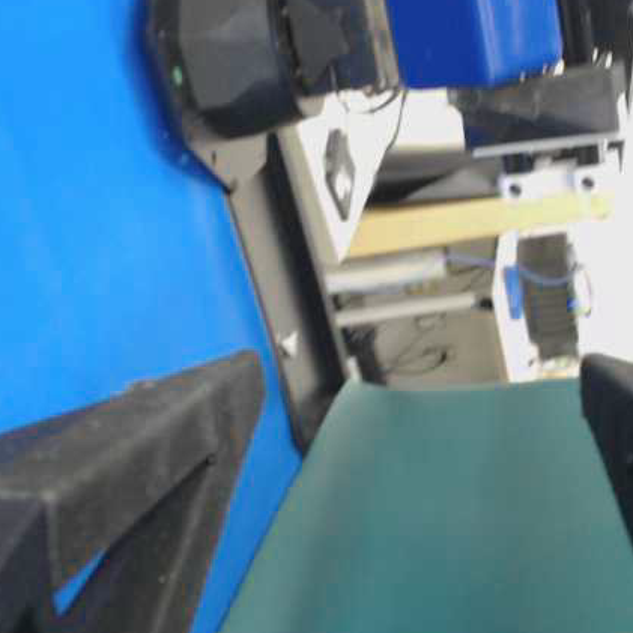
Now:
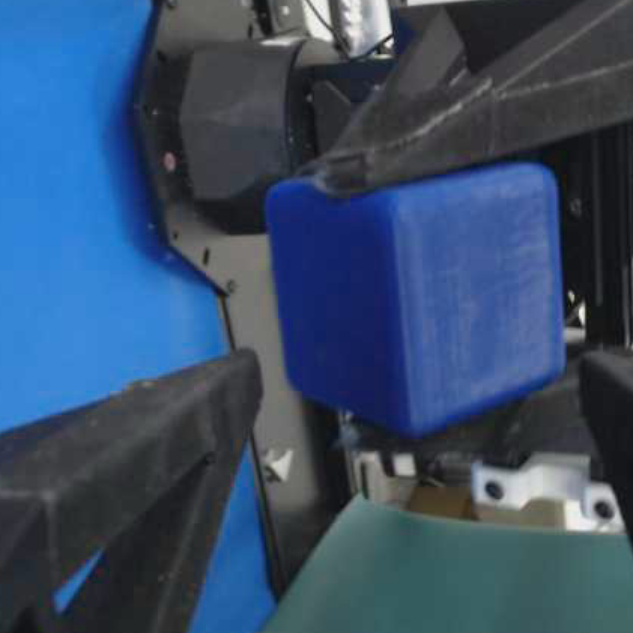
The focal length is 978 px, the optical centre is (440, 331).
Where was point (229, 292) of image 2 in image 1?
[233, 190]
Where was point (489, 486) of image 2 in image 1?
[512, 187]
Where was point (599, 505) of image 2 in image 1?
[585, 181]
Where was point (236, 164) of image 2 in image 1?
[232, 73]
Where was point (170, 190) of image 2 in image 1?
[181, 100]
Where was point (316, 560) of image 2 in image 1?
[328, 427]
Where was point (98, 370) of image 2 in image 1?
[148, 251]
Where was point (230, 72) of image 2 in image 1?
out of view
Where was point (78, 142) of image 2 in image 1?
[107, 61]
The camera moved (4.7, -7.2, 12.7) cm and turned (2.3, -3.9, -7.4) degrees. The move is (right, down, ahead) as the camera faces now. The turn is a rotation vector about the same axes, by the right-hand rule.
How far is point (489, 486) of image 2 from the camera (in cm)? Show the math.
Same point in image 1: (512, 187)
Lens distortion: small
Corrected for the turn = (512, 187) rotated by (-2.3, 3.9, 7.4) degrees = (594, 241)
Parallax in y = 241 - 486 = -245 px
Pixels from centre = 241 - 331 = -90 px
Depth = (focal length * move down - pixels from centre * move ahead) / parallax = (978 * (-7.2) - (-90) * 12.7) / (-245) = (-7041.6 - (-1143)) / (-245) = -5898.6 / (-245) = 24.1 cm
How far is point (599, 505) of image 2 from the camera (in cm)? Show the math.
Same point in image 1: (585, 181)
Lens distortion: small
Corrected for the turn = (585, 181) rotated by (-2.3, 3.9, 7.4) degrees = (669, 244)
Parallax in y = 244 - 505 = -261 px
Pixels from centre = 244 - 331 = -87 px
Depth = (focal length * move down - pixels from centre * move ahead) / parallax = (978 * (-7.2) - (-87) * 12.7) / (-261) = (-7041.6 - (-1104.9)) / (-261) = -5936.7 / (-261) = 22.7 cm
